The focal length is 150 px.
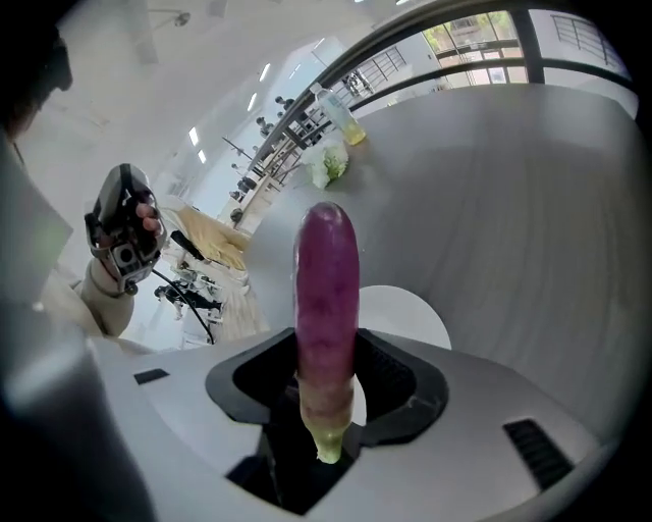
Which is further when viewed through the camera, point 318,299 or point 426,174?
point 426,174

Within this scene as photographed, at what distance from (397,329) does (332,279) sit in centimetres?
12.5

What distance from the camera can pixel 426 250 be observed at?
17.3cm

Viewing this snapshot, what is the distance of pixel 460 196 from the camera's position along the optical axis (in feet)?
0.532

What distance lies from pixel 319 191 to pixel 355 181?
140 mm

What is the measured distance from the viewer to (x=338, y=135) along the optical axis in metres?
0.616

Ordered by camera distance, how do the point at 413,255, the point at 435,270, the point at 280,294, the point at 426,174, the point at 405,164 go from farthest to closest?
1. the point at 280,294
2. the point at 405,164
3. the point at 426,174
4. the point at 413,255
5. the point at 435,270

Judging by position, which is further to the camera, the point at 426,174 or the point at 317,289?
the point at 426,174

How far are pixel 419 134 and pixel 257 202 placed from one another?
185.8 centimetres

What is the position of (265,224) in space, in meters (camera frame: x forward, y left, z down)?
(0.670, 0.279, -0.146)

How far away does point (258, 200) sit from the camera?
1746mm

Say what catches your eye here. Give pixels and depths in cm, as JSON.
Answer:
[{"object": "long purple eggplant", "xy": [326, 291], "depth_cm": 8.2}]

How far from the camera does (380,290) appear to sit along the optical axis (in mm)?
176

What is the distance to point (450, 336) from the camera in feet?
0.380

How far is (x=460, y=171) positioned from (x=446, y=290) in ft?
0.602

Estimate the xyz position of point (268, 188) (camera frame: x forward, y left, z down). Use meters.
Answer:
(1.841, 0.754, -0.891)

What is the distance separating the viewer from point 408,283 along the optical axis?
6.78 inches

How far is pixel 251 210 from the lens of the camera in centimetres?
167.7
